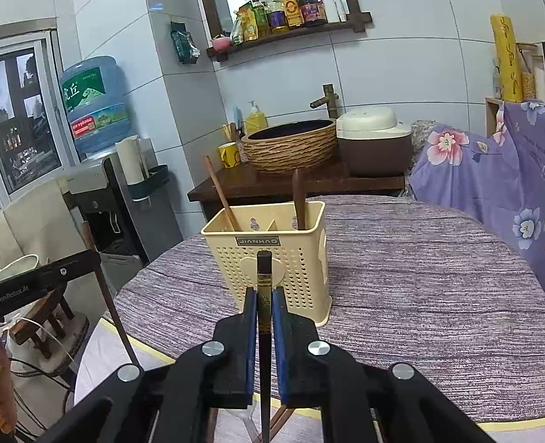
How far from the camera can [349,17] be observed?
85.9cm

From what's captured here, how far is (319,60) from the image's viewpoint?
1.05 m

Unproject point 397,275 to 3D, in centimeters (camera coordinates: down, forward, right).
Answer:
(8.4, 38.9, 19.4)

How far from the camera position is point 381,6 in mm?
824

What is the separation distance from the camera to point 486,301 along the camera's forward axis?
0.28 metres

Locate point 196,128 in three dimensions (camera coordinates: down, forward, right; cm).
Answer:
(-39.8, 109.4, -32.1)

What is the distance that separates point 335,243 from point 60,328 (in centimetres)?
73.0

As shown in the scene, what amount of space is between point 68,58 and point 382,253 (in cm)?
150.0

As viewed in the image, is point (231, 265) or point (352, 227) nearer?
point (231, 265)

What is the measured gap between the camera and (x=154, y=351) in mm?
352

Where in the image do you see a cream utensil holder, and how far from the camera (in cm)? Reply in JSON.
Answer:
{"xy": [304, 276], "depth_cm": 30.7}

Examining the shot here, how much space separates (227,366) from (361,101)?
123.3cm

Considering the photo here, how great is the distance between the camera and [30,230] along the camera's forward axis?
77.8 cm

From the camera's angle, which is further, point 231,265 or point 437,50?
point 437,50

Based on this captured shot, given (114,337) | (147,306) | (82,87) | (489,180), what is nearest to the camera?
(114,337)

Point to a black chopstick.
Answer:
(264, 295)

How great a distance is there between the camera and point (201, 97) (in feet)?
3.67

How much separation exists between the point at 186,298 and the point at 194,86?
0.97 m

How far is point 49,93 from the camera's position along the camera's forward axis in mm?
821
